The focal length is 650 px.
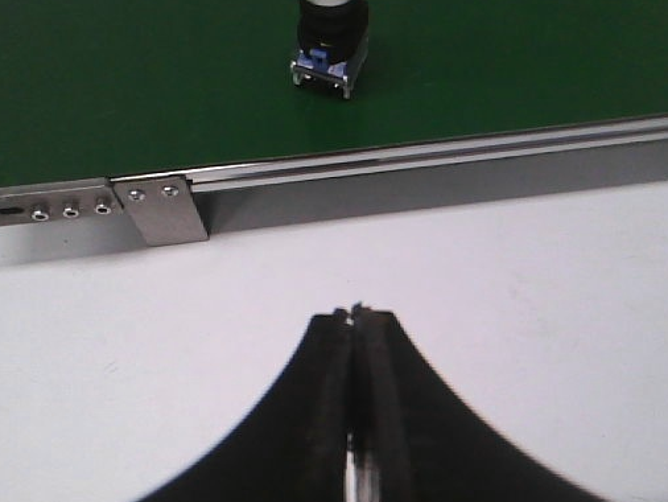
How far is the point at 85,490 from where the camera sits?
31.7 cm

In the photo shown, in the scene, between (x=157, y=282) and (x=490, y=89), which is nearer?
(x=490, y=89)

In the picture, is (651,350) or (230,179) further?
(651,350)

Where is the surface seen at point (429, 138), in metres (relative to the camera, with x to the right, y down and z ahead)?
(0.047, -0.055, 0.313)

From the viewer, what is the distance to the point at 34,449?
32.5 cm

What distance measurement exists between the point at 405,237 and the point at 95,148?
0.561 ft

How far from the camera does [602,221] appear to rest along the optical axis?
0.37 meters

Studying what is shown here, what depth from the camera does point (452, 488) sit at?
0.07 m

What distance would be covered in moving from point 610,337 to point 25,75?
1.090 feet

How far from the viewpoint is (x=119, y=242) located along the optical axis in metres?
0.37

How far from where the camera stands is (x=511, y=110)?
1.048 ft

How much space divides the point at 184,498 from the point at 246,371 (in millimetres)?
280

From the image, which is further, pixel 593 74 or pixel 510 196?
pixel 510 196

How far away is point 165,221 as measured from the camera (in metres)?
0.34

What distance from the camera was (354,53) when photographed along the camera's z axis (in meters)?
0.31

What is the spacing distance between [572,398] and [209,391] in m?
0.18

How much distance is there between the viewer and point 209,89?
0.33 metres

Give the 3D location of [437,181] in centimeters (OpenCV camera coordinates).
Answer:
(6.2, -4.2, 38.5)

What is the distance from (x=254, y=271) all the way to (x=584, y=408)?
185mm

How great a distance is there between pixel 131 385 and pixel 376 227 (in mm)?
155

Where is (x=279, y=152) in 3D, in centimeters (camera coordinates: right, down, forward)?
(-2.7, -4.8, 31.1)

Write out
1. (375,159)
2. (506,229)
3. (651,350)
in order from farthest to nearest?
1. (506,229)
2. (651,350)
3. (375,159)

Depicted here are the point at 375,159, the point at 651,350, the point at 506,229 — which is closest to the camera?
the point at 375,159
